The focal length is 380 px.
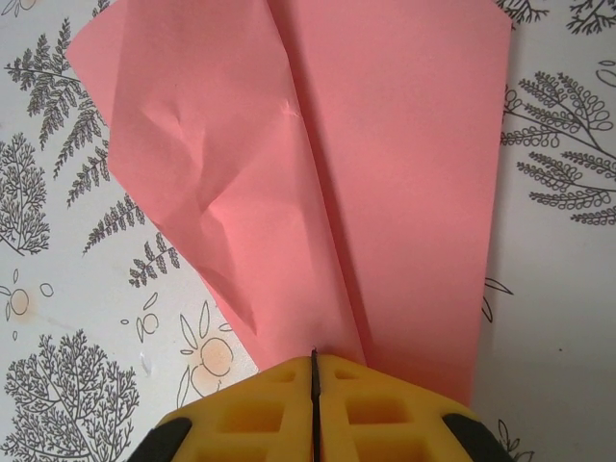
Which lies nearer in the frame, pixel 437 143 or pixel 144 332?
pixel 437 143

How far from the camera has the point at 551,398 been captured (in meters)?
0.079

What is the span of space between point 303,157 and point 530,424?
0.080 meters

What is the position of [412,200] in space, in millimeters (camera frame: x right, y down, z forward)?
(24, -7, 91)

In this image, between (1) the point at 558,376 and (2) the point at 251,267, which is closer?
(1) the point at 558,376

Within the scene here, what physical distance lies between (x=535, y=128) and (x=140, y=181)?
0.357ft

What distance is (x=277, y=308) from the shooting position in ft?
0.328

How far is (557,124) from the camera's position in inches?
3.24

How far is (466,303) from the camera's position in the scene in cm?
8.5

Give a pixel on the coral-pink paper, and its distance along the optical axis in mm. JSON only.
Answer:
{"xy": [404, 173], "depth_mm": 91}

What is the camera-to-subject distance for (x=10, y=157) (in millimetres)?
139

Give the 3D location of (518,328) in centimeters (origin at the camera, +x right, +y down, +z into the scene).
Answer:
(4.6, 2.2, 8.2)

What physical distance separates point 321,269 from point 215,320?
35mm

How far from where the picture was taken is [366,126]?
3.75 inches

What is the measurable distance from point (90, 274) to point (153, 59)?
0.072 metres

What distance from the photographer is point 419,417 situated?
0.204ft

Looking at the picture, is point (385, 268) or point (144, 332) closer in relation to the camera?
point (385, 268)

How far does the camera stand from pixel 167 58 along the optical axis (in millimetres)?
114
